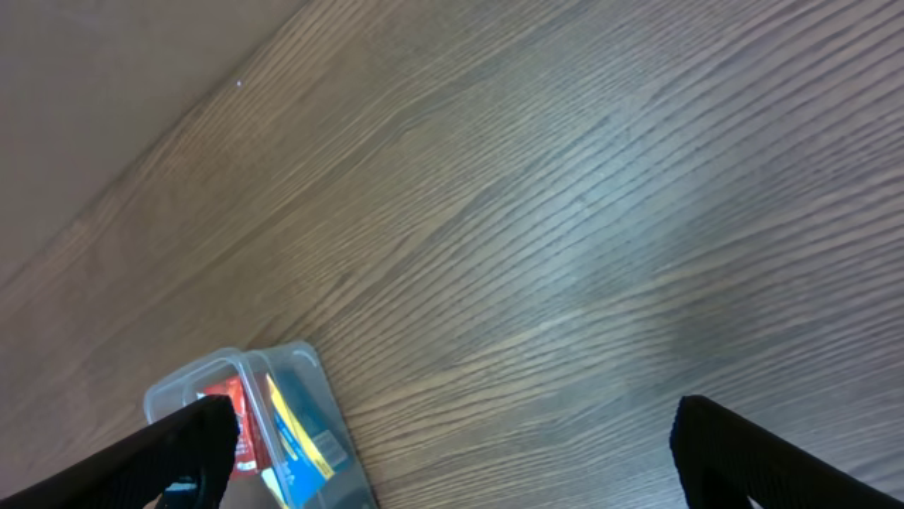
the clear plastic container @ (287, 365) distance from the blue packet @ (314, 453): 0.086 m
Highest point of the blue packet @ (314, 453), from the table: 0.048 m
